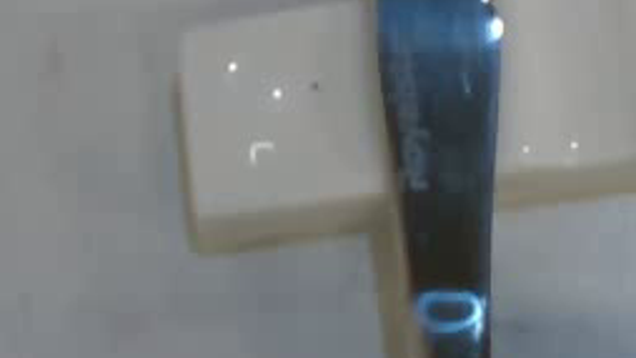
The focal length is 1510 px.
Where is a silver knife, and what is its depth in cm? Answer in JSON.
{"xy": [439, 28], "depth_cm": 21.8}
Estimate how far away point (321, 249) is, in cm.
23.5
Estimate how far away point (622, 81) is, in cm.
21.4
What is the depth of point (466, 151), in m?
0.21
